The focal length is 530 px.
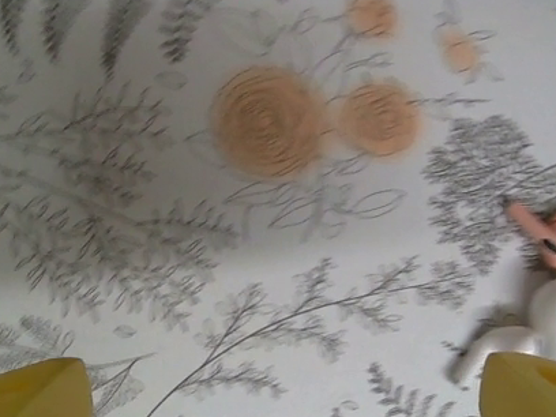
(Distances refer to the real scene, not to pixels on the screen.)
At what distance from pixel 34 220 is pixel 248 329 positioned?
78 mm

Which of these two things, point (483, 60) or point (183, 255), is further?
point (483, 60)

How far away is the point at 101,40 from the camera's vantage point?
0.576 feet

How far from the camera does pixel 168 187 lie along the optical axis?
0.582 ft

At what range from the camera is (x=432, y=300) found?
194 millimetres

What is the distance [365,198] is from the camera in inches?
7.51

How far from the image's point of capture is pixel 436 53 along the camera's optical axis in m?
0.200

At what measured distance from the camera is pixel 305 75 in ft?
0.620

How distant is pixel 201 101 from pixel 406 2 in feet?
0.289

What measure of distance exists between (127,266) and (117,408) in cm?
4.5

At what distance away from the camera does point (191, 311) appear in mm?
177

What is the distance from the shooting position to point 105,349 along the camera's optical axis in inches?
6.72

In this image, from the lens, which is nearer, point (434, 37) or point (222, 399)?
point (222, 399)

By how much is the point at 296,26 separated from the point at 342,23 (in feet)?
0.058

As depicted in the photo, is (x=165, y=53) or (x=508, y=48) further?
(x=508, y=48)

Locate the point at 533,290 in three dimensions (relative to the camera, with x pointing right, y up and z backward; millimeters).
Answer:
(97, -31, -202)

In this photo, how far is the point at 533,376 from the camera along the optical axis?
8.0 cm

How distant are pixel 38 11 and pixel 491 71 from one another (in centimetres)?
16.6

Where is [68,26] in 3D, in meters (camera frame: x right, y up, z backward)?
(-0.070, 0.061, -0.174)

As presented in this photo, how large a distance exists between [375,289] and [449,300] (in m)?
0.029

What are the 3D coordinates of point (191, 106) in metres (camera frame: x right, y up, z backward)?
(-0.030, 0.035, -0.180)
